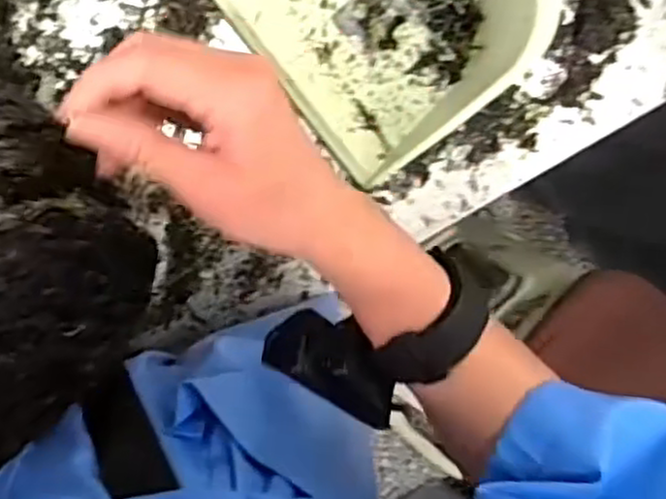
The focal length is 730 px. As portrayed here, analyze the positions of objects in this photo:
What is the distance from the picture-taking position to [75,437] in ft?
1.26

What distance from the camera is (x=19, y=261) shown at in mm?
267

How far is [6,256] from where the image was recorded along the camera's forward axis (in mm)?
259

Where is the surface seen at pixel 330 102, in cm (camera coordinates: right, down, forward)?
(-0.5, -12.7, 61.6)

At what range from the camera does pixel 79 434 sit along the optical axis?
38.7 centimetres

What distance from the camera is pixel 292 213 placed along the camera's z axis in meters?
0.29

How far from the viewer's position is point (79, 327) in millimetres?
351

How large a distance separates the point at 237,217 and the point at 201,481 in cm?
16.0

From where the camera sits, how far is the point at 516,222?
1441mm

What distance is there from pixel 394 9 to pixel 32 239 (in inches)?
17.51

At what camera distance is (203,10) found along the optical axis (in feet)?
1.91

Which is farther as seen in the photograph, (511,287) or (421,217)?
(511,287)

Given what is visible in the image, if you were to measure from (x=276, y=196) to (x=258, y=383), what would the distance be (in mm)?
197

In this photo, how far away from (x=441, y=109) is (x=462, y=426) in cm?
35.0

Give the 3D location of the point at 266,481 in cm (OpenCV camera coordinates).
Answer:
(-3.7, 11.8, 39.0)

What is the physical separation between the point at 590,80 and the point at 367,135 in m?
0.22

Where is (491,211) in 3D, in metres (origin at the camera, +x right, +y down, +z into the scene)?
(0.295, -0.079, 1.447)

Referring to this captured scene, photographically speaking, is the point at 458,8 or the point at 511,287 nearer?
the point at 458,8

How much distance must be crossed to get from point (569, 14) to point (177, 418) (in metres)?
0.51

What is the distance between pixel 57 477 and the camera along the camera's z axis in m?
0.36
